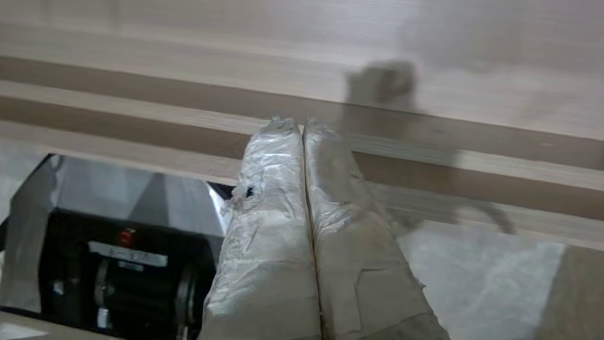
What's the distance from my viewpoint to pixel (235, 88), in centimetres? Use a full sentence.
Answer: Pixel (235, 88) has a depth from the camera of 50.7 cm.
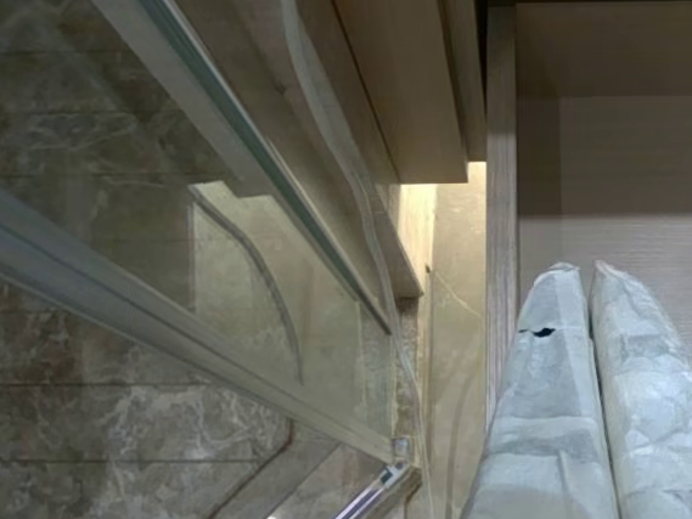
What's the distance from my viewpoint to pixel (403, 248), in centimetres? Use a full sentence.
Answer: Pixel (403, 248) has a depth from the camera of 54.2 cm.
